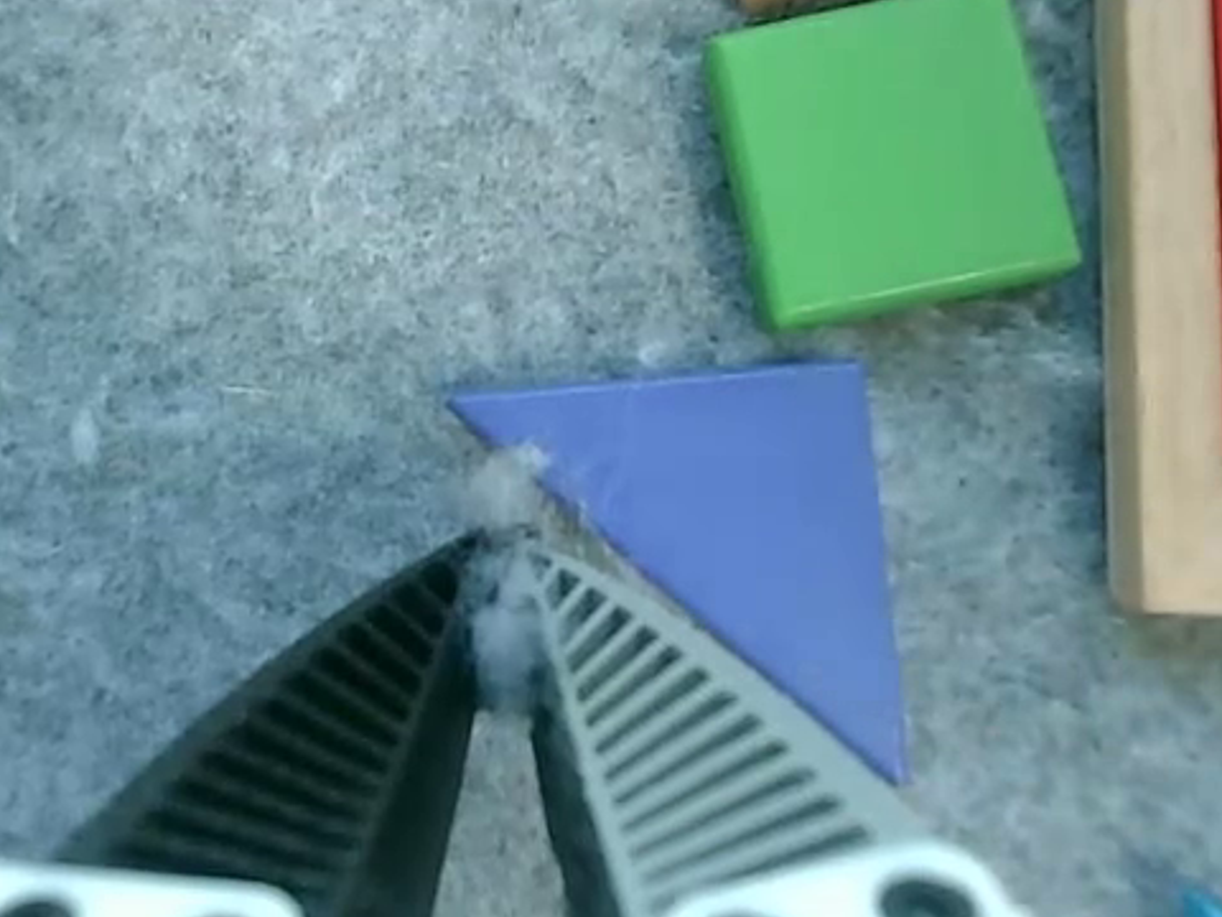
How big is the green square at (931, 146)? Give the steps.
True size ≈ 3.5 cm
Endpoints: (734, 189), (1042, 123)
Size in the image = √((1042 − 734)² + (189 − 123)²) = 315 px
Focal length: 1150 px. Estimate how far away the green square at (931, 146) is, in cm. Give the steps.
Depth = focal length × true size ÷ size in the image = 1150 × 3.5 ÷ 315 = 12.8 cm
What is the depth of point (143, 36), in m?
0.149
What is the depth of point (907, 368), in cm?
13.6
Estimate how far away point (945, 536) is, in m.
0.133
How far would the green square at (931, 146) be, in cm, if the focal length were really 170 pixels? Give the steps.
Depth = focal length × true size ÷ size in the image = 170 × 3.5 ÷ 315 = 1.9 cm
